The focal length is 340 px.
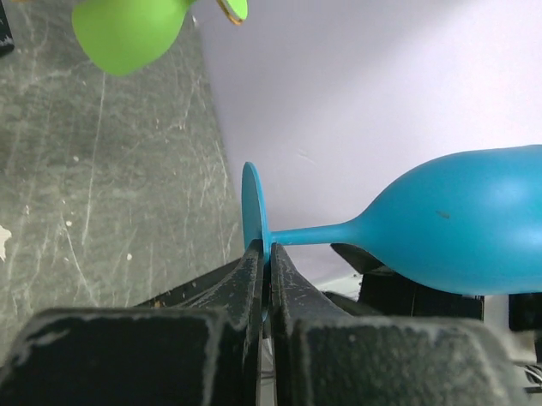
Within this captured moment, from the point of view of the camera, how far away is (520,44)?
733 millimetres

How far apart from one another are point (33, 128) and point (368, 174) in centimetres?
69.0

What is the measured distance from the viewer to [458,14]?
766 millimetres

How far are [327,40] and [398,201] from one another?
0.84m

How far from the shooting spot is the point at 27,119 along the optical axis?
0.41m

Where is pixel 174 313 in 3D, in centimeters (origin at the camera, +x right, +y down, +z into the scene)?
(-1.0, 1.1, 3.4)

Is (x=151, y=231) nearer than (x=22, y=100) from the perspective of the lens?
No

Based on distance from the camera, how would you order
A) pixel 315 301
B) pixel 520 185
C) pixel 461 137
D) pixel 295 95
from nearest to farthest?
pixel 315 301
pixel 520 185
pixel 461 137
pixel 295 95

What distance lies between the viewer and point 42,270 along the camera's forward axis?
382 mm

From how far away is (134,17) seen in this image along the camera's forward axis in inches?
13.14

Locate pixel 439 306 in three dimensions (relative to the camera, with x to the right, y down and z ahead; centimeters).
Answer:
(13.9, 8.6, 27.4)

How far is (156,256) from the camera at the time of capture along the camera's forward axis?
56.4 centimetres

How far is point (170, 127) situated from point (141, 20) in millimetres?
372

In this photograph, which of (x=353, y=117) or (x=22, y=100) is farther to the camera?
(x=353, y=117)

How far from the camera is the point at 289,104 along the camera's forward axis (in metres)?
0.90

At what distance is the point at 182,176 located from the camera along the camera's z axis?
0.69m

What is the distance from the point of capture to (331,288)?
0.64 metres

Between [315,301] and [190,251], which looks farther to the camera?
[190,251]

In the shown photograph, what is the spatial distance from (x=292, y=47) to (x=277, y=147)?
0.27m

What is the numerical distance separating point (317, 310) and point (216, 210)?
2.403 feet

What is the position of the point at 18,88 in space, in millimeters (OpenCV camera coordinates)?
(-309, -140, 409)

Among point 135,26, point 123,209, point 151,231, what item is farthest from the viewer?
point 151,231

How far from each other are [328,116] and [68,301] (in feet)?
2.30
